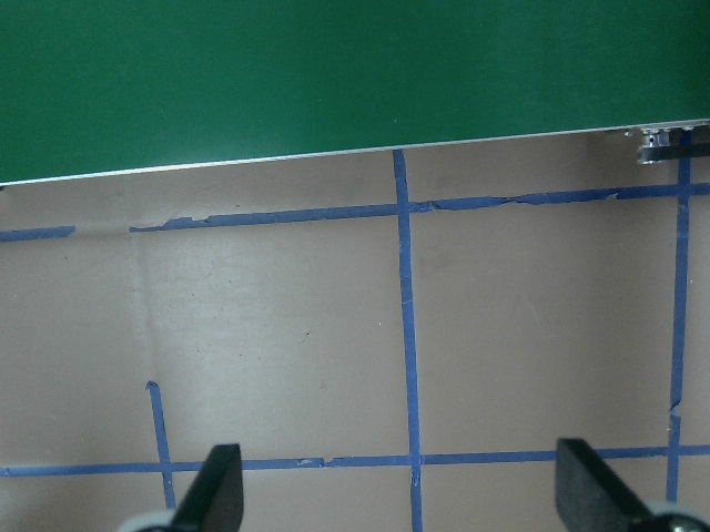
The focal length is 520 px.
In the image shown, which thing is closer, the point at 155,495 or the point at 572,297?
the point at 572,297

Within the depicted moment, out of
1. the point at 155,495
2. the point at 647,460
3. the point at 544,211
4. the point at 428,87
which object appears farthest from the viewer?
the point at 155,495

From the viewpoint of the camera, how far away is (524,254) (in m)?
0.454

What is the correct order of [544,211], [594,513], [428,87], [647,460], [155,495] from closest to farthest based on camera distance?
[594,513], [428,87], [544,211], [647,460], [155,495]

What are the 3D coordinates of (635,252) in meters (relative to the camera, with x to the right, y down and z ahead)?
(0.241, -0.012, 0.448)

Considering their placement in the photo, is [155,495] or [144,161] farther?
[155,495]

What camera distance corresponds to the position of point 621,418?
1.553ft

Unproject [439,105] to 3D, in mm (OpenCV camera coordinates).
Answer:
(59, -114, 367)

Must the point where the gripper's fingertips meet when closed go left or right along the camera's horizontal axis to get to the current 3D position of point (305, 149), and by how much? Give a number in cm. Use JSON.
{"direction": "left", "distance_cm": 5.0}

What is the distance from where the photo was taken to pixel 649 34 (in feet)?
1.158

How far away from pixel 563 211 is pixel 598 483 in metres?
0.362

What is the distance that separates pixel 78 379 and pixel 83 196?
6.98 inches

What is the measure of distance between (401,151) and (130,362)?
0.322 m

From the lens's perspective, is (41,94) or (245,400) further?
(245,400)

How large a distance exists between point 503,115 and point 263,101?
0.172m

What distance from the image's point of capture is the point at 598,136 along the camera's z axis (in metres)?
0.434

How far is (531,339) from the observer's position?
1.530 ft

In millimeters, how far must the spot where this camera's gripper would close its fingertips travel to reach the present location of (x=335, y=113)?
272

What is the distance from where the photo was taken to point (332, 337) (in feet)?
1.565

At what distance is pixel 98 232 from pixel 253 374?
19.4 centimetres

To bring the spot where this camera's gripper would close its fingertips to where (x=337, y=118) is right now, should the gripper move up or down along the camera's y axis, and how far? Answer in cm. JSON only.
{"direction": "up", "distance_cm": 16.5}

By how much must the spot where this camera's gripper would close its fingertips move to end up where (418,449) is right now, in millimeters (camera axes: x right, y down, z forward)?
(47, 117, 330)

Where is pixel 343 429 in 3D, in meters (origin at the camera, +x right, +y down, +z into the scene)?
(-0.013, 0.156, 0.491)

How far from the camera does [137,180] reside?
0.463 meters

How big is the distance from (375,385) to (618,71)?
322mm

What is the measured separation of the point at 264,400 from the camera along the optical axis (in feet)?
1.612

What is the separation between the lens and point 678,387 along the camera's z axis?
46.5 centimetres
